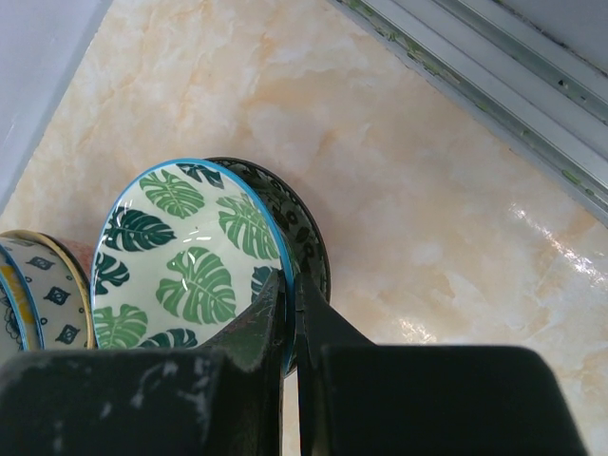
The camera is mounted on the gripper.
In this picture, how far from the camera is the spot at pixel (355, 141)? 21.2 cm, roughly.
How much farther into the scene does the spot at pixel (241, 39) lie than the spot at pixel (305, 226)? 5.8 cm, approximately.
Where along the depth axis is the spot at pixel (592, 357), counting from the camera? Looks like 17.3 cm.
Camera-wise, the spot at pixel (35, 20) or the spot at pixel (561, 322), which is closer? The spot at pixel (561, 322) is the nearer one.
Camera distance of the spot at pixel (392, 193)? 20.5 cm.
Kindly provide the distance between the spot at pixel (355, 141) and the spot at pixel (561, 322). Close to 13.9 cm.
What is the Euclidean distance between the spot at pixel (392, 193) and the spot at pixel (35, 20)? Close to 30.9 cm.
What is the direct line distance between the spot at pixel (241, 39) and the spot at pixel (592, 357)? They're about 26.1 cm apart.
